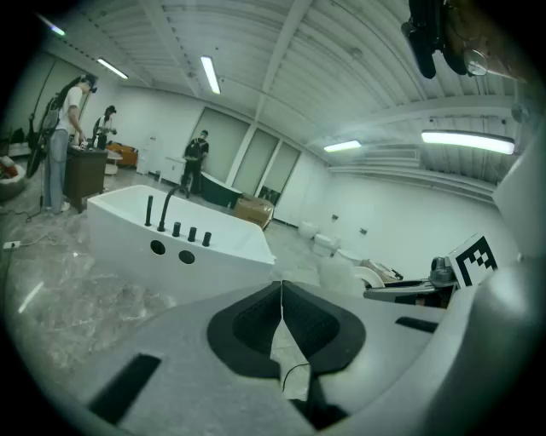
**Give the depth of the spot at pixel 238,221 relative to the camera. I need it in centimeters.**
144.3 cm

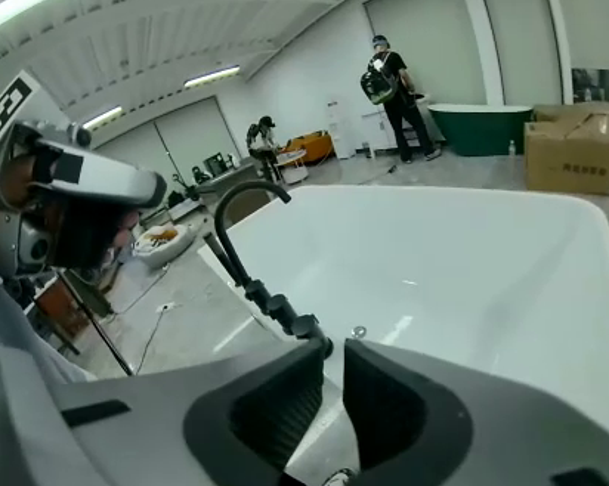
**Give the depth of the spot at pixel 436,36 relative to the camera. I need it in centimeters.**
202.4 cm

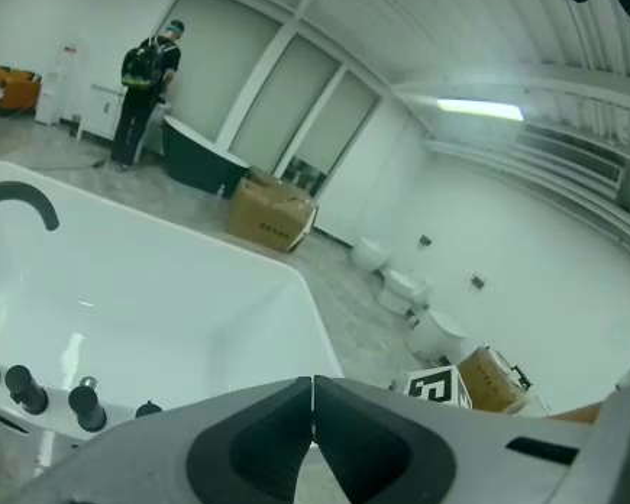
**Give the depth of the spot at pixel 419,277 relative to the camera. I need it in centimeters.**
291.6 cm

